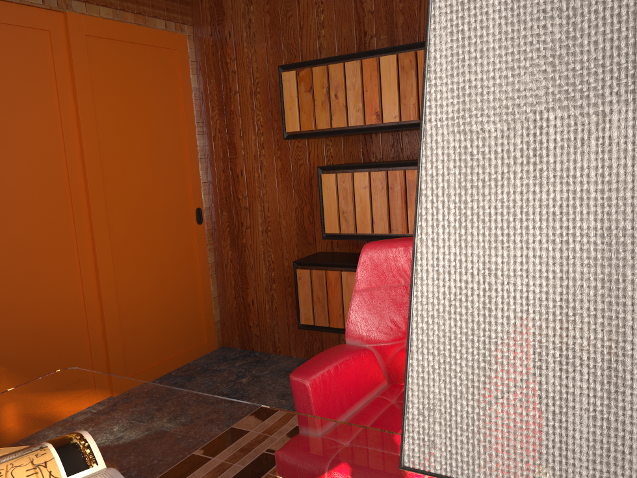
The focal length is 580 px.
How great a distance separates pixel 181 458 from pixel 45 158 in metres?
2.12

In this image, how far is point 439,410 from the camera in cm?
31

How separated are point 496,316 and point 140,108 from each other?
132 inches

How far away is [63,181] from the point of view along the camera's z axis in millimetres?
2953

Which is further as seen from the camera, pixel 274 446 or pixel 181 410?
pixel 181 410

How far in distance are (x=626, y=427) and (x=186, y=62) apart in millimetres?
3715

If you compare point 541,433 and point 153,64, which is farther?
point 153,64

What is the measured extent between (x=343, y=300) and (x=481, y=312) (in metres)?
2.78

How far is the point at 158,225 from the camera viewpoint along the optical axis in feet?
11.4

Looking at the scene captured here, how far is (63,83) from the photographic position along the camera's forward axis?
2.93 meters

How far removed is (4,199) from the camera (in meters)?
2.69

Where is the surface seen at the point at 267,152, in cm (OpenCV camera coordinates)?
(-31, -53, 353)

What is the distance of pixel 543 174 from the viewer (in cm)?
27

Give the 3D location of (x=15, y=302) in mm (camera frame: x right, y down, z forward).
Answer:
(-1444, 304, 2748)

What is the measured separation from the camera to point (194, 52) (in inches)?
145

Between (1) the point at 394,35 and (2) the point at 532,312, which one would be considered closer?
(2) the point at 532,312

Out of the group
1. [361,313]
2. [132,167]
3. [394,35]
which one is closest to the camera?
[361,313]

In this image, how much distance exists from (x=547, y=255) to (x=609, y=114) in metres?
0.07

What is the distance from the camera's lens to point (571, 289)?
0.89 ft

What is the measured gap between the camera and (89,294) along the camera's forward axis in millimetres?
3087

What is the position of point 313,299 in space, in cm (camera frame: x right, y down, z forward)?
(-3, 33, 315)

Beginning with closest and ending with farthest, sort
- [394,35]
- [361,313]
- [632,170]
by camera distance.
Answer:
[632,170], [361,313], [394,35]

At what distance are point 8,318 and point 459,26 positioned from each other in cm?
291
